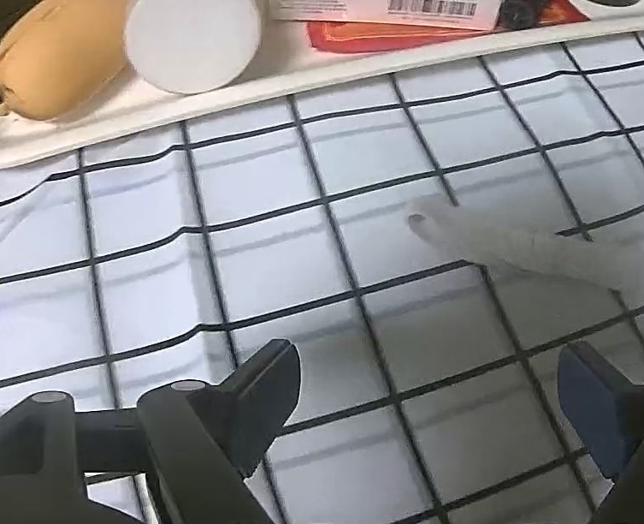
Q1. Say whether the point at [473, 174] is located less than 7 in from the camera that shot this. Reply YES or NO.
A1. NO

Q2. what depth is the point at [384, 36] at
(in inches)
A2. 11.2

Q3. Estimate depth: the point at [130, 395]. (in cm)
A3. 20.8

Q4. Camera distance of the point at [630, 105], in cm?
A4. 27.2

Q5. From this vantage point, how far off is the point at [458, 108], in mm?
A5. 270

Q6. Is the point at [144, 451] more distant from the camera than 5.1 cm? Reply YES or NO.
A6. YES

